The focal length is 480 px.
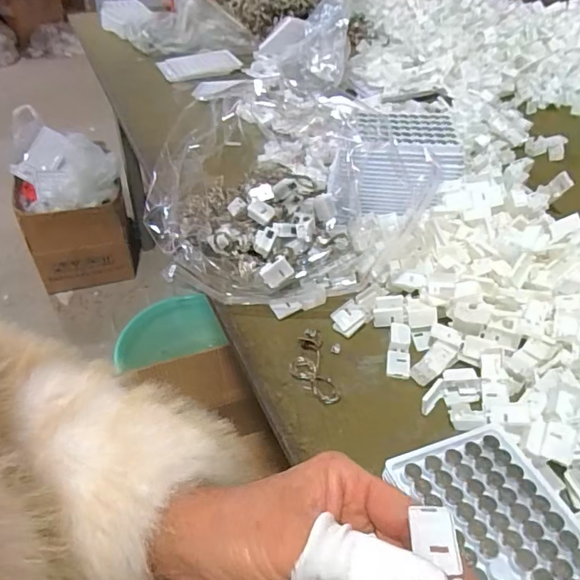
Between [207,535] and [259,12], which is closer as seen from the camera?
[207,535]

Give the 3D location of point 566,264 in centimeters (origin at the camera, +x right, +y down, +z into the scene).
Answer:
(24.6, -2.2, 44.9)

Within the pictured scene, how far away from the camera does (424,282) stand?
44.4 centimetres

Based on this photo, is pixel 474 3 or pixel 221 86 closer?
pixel 221 86

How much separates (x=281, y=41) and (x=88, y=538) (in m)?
0.868

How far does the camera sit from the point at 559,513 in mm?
310

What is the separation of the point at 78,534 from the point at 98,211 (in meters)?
1.282

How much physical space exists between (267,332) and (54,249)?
1178mm

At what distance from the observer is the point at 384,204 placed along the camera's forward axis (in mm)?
517

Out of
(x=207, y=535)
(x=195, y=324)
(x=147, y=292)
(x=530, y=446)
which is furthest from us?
(x=147, y=292)

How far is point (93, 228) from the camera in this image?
139.3 cm

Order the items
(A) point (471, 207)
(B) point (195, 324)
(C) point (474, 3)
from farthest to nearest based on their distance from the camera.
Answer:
(B) point (195, 324)
(C) point (474, 3)
(A) point (471, 207)

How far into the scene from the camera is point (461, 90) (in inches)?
32.69

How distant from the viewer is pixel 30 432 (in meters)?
0.260

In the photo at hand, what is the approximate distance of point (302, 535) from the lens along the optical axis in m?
0.201

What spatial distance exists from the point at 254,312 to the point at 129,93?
72.7cm

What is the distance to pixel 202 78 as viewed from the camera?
34.67 inches

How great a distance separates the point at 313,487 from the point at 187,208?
1.232 ft

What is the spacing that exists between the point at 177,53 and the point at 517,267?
0.837 m

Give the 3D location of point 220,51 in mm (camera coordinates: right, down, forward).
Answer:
(-141, -474, 973)

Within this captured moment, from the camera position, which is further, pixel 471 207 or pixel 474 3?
pixel 474 3

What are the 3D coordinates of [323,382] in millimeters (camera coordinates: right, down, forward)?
(27, 77, 401)

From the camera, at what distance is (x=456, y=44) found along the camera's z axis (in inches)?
36.03
